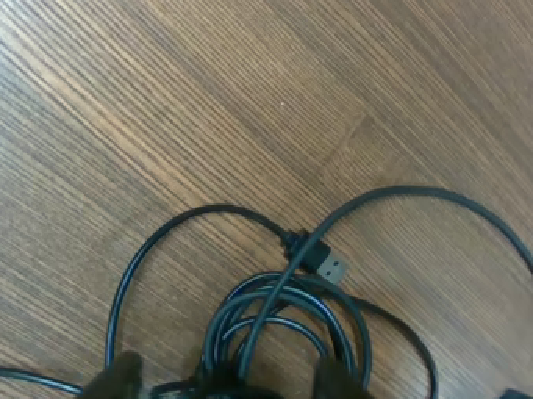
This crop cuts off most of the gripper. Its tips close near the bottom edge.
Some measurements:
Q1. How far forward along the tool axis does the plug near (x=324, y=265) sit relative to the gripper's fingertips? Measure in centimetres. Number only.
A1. 13.9

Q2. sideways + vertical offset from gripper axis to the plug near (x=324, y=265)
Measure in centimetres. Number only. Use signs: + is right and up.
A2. [4.5, -6.5]

